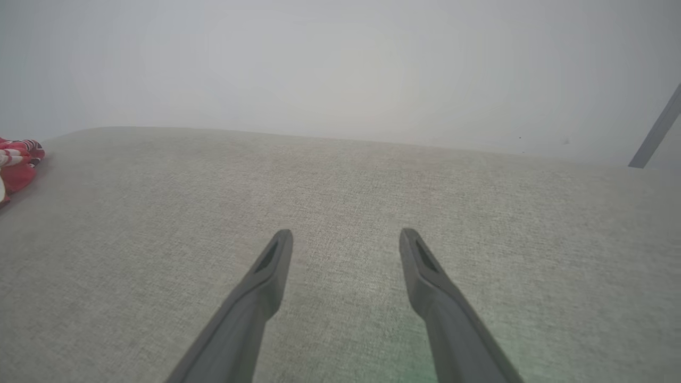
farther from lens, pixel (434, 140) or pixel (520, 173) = pixel (434, 140)
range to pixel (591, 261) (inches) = 6
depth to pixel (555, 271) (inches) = 6
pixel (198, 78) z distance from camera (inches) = 21
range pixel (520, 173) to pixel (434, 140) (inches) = 10
